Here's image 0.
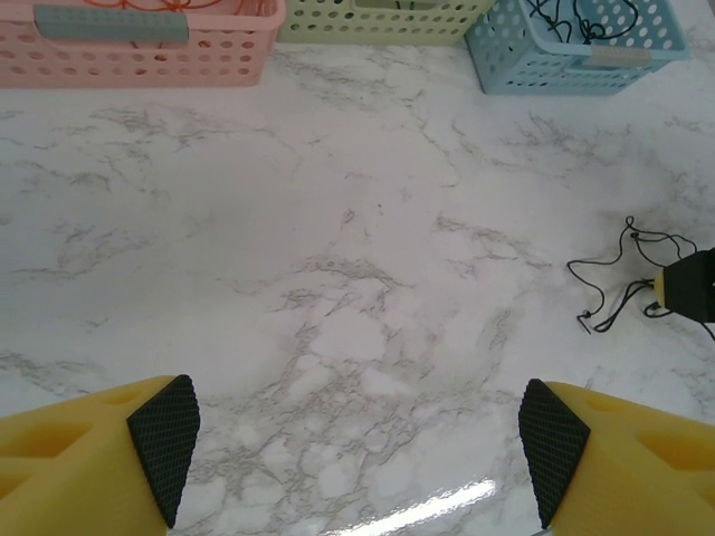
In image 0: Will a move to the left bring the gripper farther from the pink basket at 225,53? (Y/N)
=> N.
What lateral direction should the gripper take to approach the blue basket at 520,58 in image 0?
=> Right.
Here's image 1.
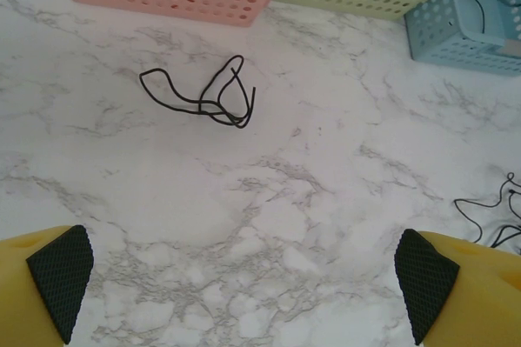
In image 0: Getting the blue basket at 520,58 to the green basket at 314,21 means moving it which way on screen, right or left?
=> Left.
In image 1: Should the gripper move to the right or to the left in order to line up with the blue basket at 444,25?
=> Right.
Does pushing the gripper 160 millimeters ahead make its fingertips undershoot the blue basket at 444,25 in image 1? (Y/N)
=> Y.
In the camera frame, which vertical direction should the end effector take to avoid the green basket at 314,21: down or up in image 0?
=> Down.
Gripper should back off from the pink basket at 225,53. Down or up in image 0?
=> Down.
